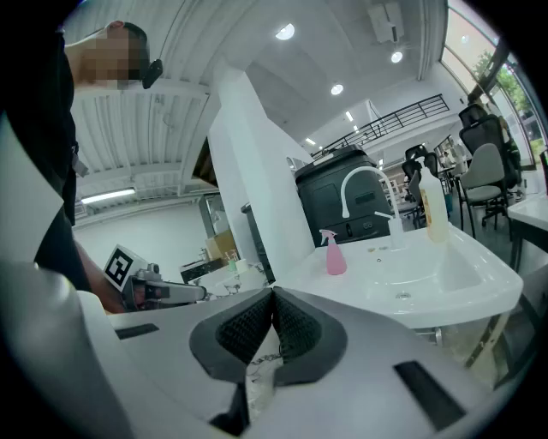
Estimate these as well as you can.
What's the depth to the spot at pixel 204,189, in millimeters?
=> 3488 mm
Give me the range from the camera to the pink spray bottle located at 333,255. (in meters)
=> 0.534 m
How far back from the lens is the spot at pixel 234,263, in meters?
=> 1.019 m
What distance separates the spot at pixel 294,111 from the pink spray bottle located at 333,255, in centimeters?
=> 536.4 cm
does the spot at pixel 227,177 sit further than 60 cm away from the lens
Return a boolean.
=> True
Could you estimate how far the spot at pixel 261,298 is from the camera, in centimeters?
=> 9.1 cm
